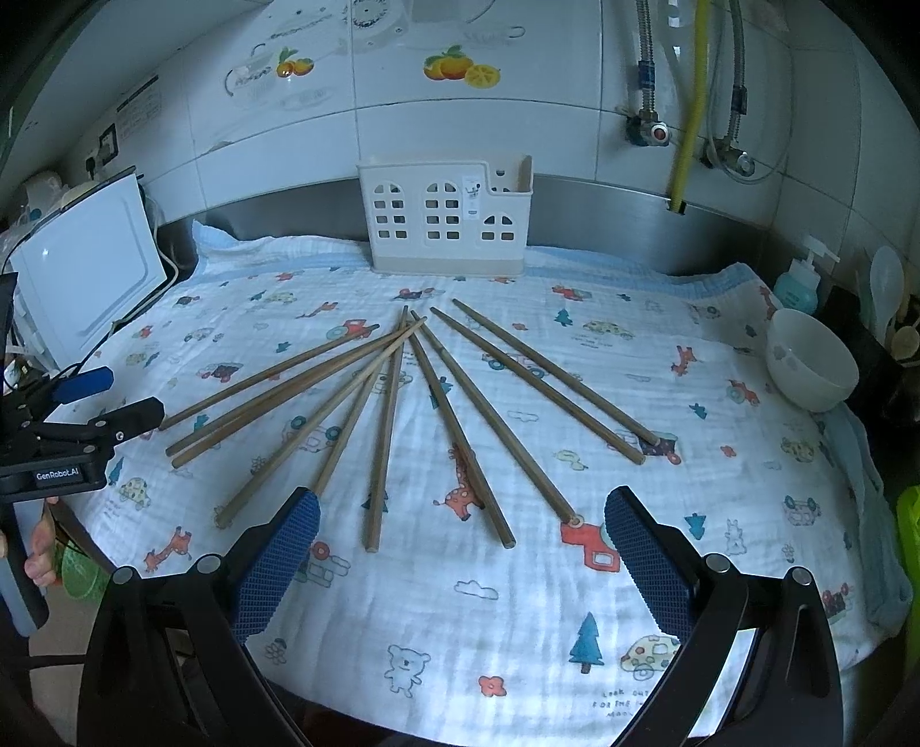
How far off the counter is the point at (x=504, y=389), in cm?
0.0 centimeters.
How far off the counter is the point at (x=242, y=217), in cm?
7.9 centimeters.
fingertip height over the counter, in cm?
6.9 centimeters.
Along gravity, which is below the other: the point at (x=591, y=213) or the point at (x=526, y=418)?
The point at (x=526, y=418).
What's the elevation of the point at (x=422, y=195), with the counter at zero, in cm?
10.0 centimeters.
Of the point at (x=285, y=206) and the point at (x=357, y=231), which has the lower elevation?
The point at (x=357, y=231).
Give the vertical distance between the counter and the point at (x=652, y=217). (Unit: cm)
7.7 centimeters.
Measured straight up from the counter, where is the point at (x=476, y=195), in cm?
10.0 centimeters.
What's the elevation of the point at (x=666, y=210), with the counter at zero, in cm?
9.3 centimeters.
